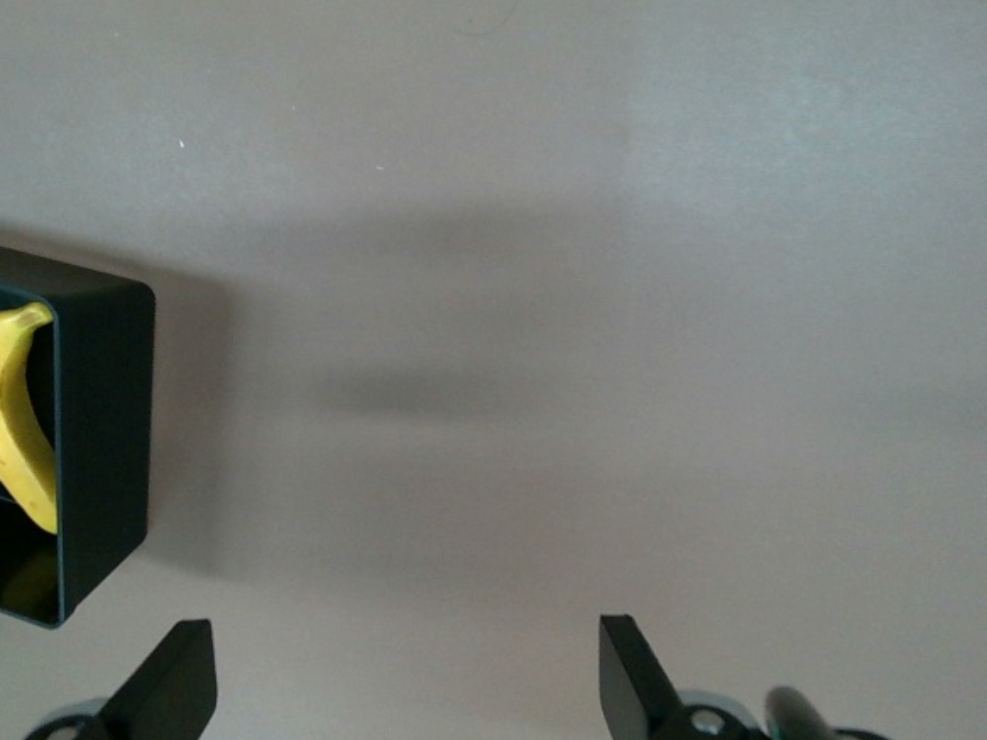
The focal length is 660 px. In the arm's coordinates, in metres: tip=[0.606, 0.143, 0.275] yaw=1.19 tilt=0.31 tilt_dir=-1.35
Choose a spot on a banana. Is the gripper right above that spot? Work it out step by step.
Banana: pixel (12, 441)
Going straight down, the gripper lands at: (538, 364)
Error right in the image ≈ -0.368 m
Error up in the image ≈ -0.063 m
Image right, in the arm's axes = (cos(yaw), sin(yaw)) = (cos(1.19), sin(1.19)) = (0.372, 0.928)
Image up, in the arm's axes = (-sin(yaw), cos(yaw)) = (-0.928, 0.372)
Move = error right × image right + error up × image up = -0.368 × (0.372, 0.928) + (-0.063) × (-0.928, 0.372) = (-0.078, -0.365) m
Goal = tip + move = (0.606, 0.143) + (-0.078, -0.365) = (0.528, -0.222) m
Length of the move = √((-0.078)² + (-0.365)²) = 0.373 m
Lined up (within 0.02 m)? 0.373 ≥ 0.02, so no
